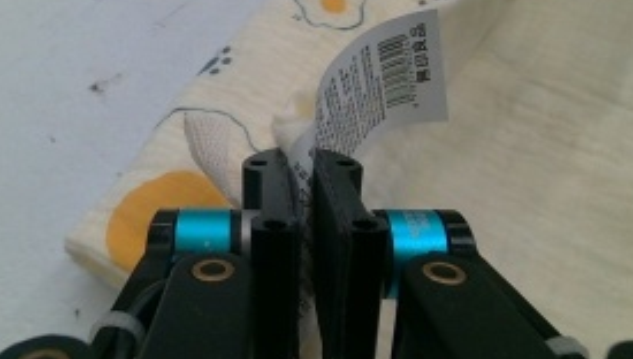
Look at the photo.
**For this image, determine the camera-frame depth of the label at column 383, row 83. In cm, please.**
14.6

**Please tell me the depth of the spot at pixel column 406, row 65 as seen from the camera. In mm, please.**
147

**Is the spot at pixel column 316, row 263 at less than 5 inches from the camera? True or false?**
True

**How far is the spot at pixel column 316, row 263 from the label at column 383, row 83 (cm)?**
6.9

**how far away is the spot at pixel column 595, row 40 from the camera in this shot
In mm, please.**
209

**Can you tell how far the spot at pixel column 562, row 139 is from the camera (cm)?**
18.1

